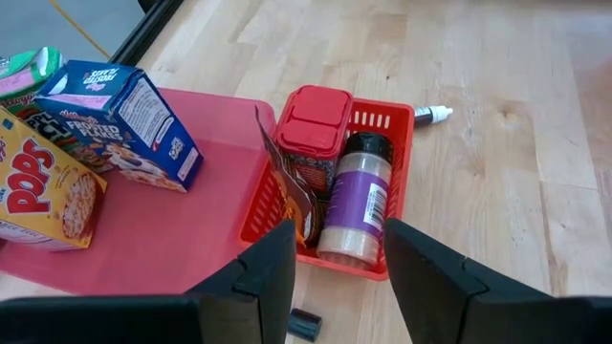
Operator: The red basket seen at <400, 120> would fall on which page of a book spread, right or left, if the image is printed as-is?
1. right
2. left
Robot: 1
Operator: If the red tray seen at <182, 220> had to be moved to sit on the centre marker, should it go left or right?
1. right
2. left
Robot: 1
